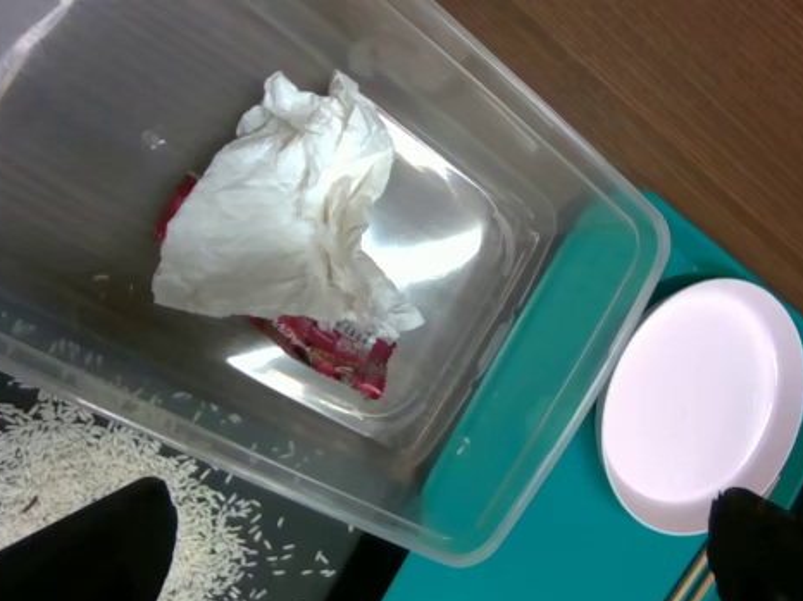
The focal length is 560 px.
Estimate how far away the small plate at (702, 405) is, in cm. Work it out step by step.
Physical size ≈ 19.0 cm
Edges: (645, 525), (763, 289)
Size in pixels = √((763 − 645)² + (525 − 289)²) = 264 px
Depth = focal length × physical size / size in pixels = 560 × 19.0 / 264 = 40.3 cm
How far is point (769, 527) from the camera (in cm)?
7.9
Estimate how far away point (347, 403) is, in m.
0.33
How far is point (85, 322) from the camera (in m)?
0.27
